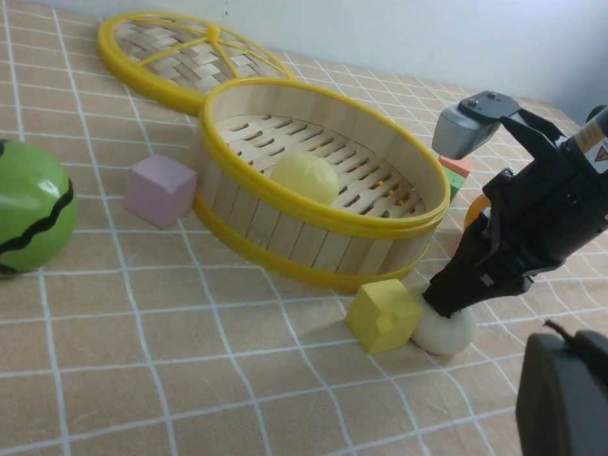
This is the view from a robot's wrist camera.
To put a marker next to the watermelon near (0, 198) on the side nearest the yellow cube near (383, 315), should it go on the left or right of the watermelon near (0, 198) in the photo?
Answer:
Right
Measuring how far the watermelon near (0, 198) is from the yellow cube near (383, 315), with the tape's end hooked on the watermelon near (0, 198), which way does the tape run across the photo: right or left?
Answer:
Right
